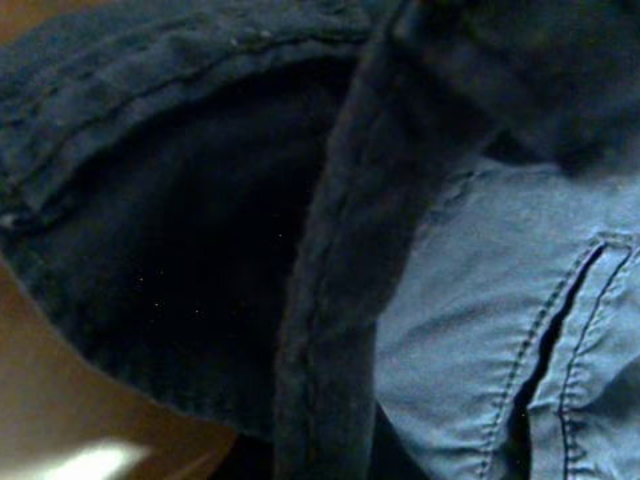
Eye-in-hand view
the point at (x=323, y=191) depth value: 0.08 m
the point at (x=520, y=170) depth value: 0.11 m
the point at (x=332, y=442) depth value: 0.07 m
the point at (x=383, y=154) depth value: 0.09 m
